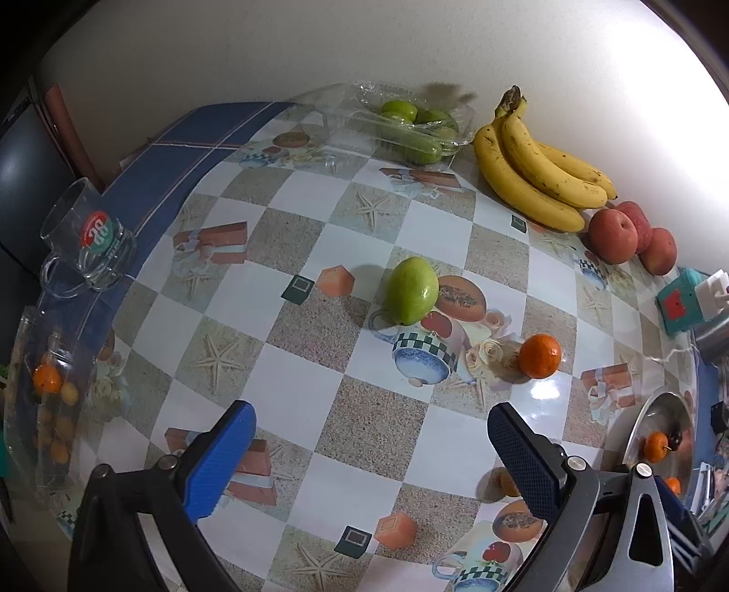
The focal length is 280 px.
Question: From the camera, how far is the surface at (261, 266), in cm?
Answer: 23.2 cm

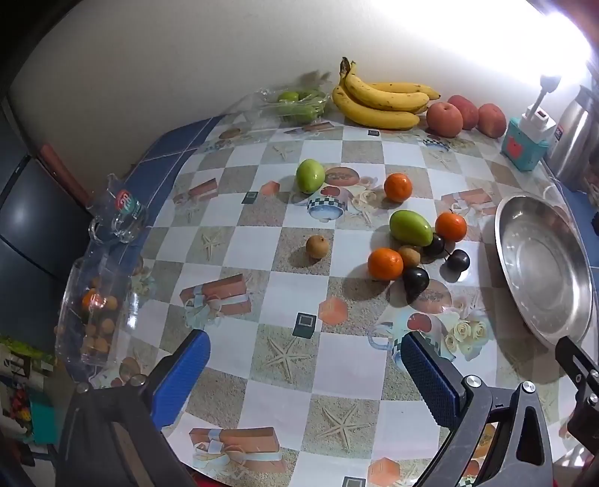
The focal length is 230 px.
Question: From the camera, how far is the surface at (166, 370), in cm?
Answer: 7.0 cm

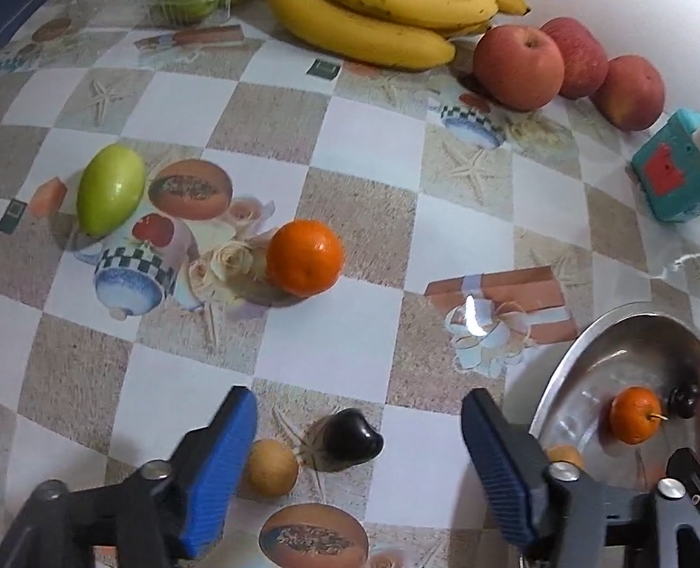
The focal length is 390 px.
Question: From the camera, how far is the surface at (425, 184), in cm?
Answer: 23.3 cm

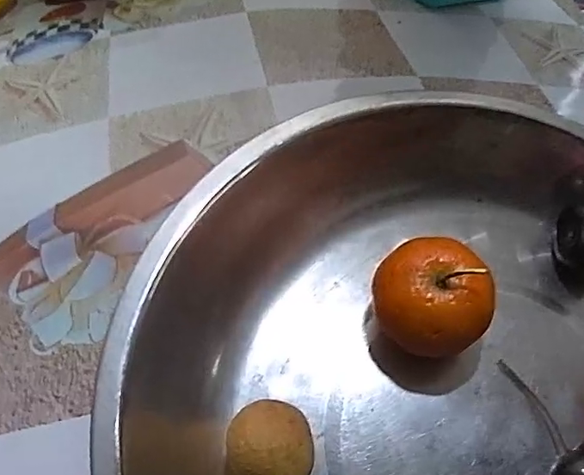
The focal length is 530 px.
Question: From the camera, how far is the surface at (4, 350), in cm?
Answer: 16.0 cm

